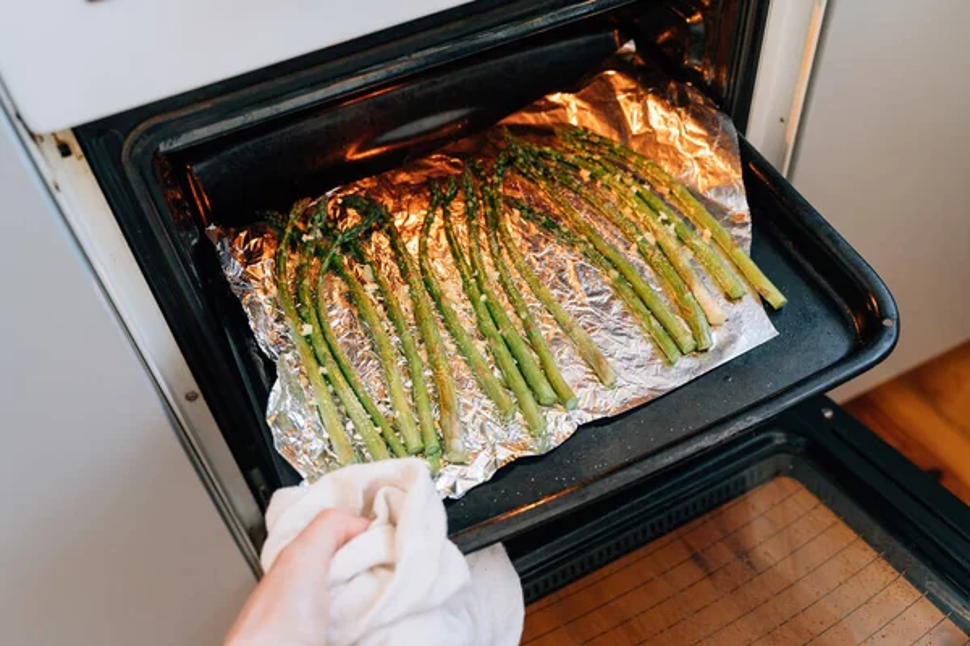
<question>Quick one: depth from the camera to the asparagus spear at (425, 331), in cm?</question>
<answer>86.9 centimeters</answer>
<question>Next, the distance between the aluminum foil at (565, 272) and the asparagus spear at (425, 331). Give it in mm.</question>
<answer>109 millimeters</answer>
